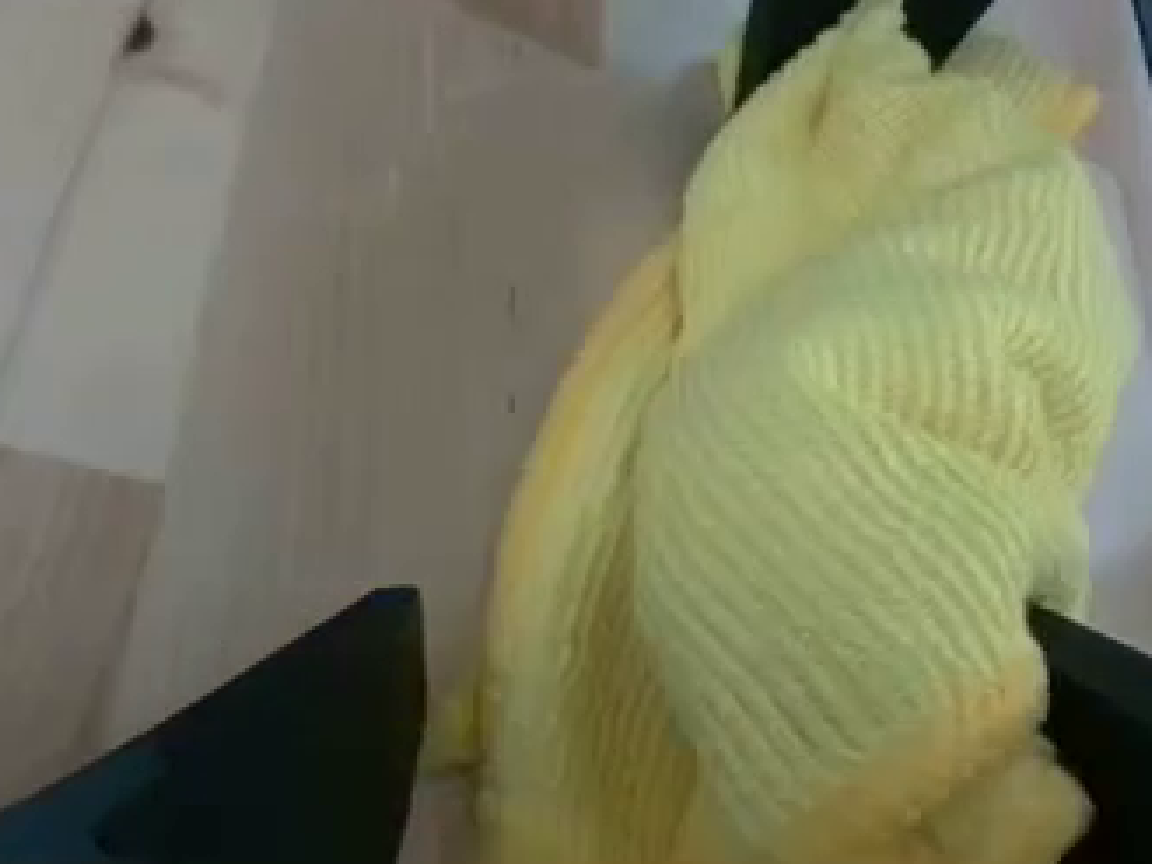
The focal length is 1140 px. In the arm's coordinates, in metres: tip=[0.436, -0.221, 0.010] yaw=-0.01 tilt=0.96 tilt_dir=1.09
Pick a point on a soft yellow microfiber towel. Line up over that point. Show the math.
Soft yellow microfiber towel: pixel (786, 806)
Where the gripper would land: (671, 635)
Offset right in the picture ≈ -0.004 m
Offset up in the picture ≈ -0.019 m
Picture right, in the arm's axes = (cos(yaw), sin(yaw)) = (cos(-0.01), sin(-0.01)) = (1.000, -0.010)
Picture up, in the arm's axes = (-sin(yaw), cos(yaw)) = (0.010, 1.000)
Move = offset right · picture right + offset up · picture up = -0.004 · (1.000, -0.010) + (-0.019) · (0.010, 1.000) = (-0.004, -0.019) m
New position = tip + move = (0.436, -0.221) + (-0.004, -0.019) = (0.432, -0.240) m
Length of the move = √((-0.004)² + (-0.019)²) = 0.019 m
Lined up to begin with (within 0.02 m)? 0.019 < 0.02, so yes
